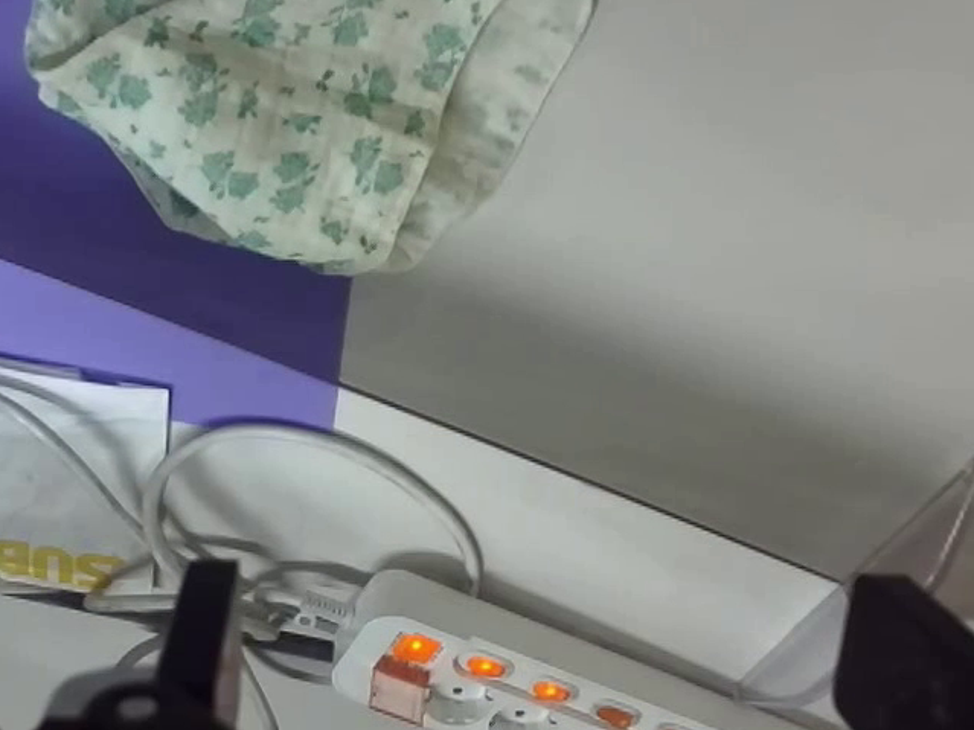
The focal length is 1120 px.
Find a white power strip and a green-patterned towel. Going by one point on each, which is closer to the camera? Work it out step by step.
White power strip: at (456, 666), depth ~ 62.2 cm
Green-patterned towel: at (307, 67), depth ~ 43.7 cm
Compare the depths: 43.7 < 62.2
Answer: green-patterned towel
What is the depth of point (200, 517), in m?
0.63
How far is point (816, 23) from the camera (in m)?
0.44
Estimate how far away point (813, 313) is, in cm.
51.6
